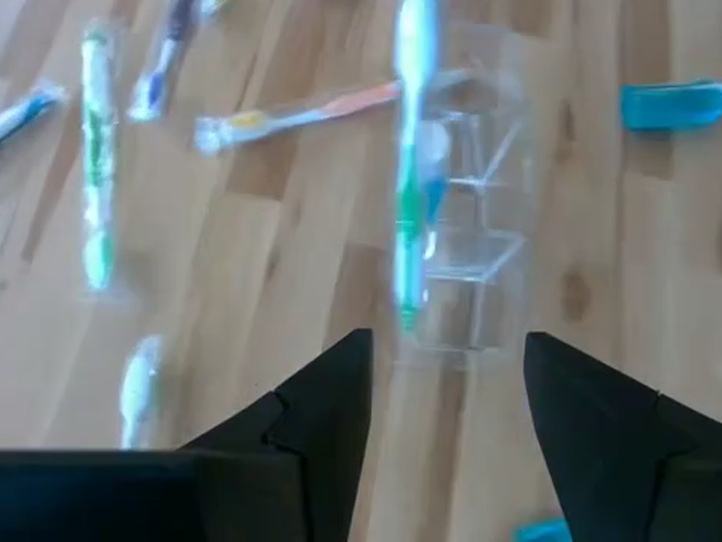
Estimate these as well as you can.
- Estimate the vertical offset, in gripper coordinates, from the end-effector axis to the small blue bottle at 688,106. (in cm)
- up by 5.1 centimeters
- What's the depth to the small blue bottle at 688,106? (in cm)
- 34.8 centimeters
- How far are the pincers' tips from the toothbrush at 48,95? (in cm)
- 34.3 centimeters
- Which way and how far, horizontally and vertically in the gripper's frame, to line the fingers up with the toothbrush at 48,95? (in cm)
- left by 24.2 centimeters, up by 5.8 centimeters
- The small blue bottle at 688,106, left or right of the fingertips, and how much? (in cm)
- right by 19.3 centimeters
